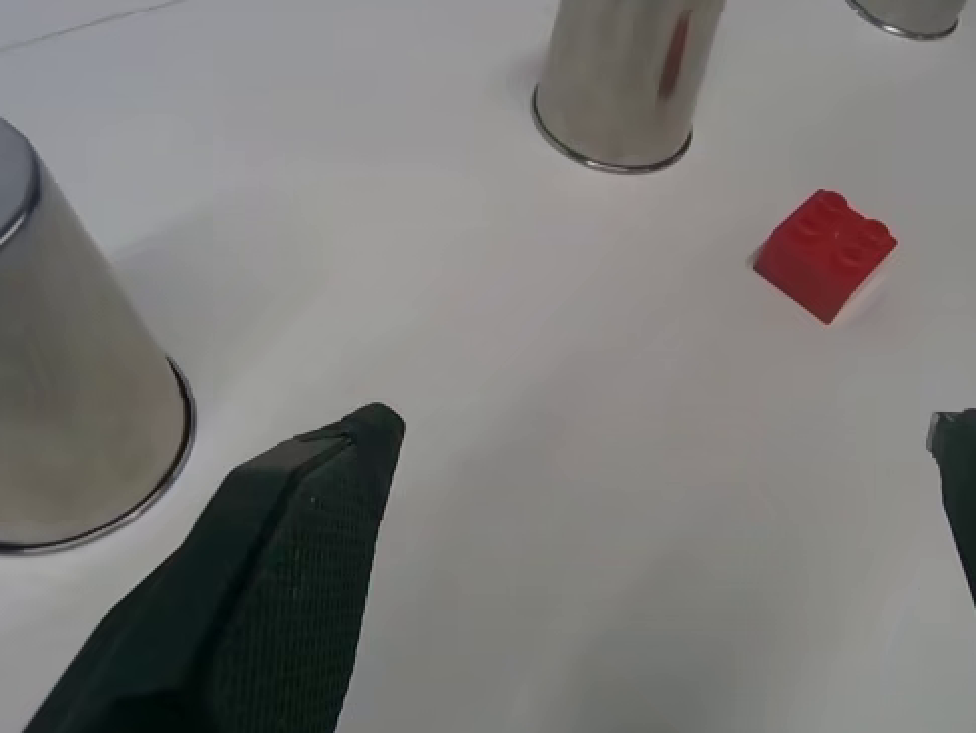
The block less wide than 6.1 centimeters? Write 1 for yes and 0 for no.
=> 1
